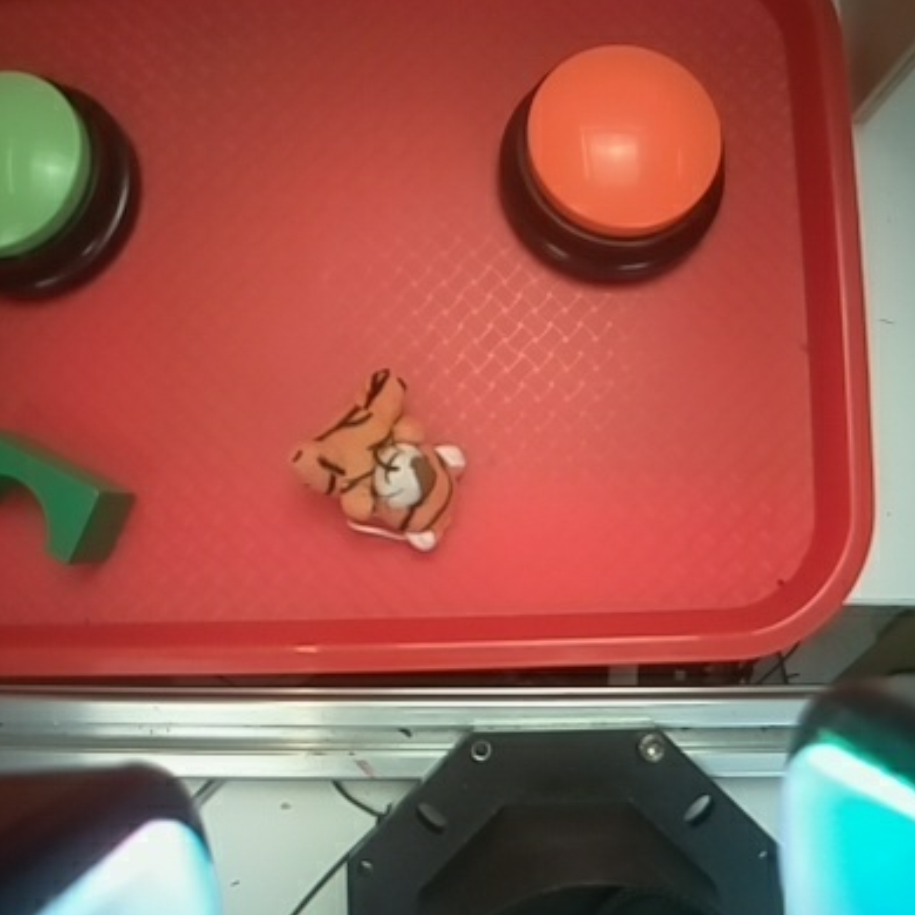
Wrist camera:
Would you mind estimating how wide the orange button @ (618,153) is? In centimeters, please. around 7.0 cm
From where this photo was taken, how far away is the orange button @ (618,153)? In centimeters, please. around 26.4 cm
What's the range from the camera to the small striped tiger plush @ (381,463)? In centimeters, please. around 26.0 cm
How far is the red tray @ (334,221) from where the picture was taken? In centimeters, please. around 29.4 cm
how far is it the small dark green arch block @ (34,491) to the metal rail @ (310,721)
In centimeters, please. around 13.7 cm
